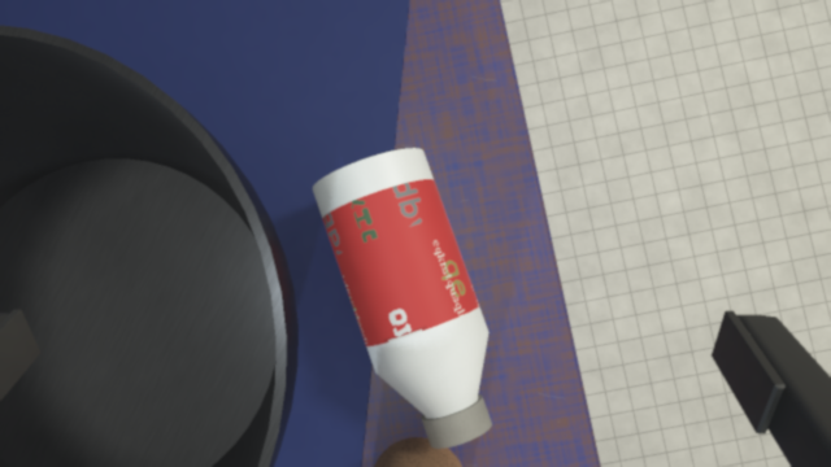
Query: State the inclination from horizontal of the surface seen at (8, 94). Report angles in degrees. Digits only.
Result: 74
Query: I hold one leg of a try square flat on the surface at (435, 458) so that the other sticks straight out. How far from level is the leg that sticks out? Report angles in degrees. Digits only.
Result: 0
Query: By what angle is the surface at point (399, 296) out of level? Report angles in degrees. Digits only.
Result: 7
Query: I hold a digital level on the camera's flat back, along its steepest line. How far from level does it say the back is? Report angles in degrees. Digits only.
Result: 5
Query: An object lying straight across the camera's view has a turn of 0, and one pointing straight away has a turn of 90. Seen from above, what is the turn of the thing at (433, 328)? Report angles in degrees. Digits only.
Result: 70
